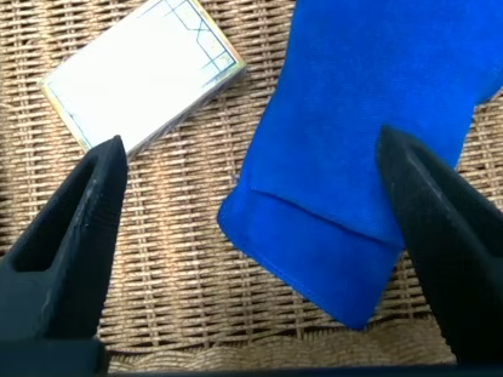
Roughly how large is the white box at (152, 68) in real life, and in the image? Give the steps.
True span ≈ 9.7 cm
Endpoints: (70, 129), (215, 24)
Span in pixels = √((215 - 70)² + (129 - 24)²) = 179 px
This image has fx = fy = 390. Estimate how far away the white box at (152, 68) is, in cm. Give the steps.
Depth = focal length × true span / span in pixels = 390 × 9.7 / 179 = 21.1 cm
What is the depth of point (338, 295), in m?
0.187
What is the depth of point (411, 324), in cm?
20.8
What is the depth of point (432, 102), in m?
0.171
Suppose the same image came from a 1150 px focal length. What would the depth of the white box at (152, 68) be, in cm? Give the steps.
Depth = focal length × true span / span in pixels = 1150 × 9.7 / 179 = 62.3 cm
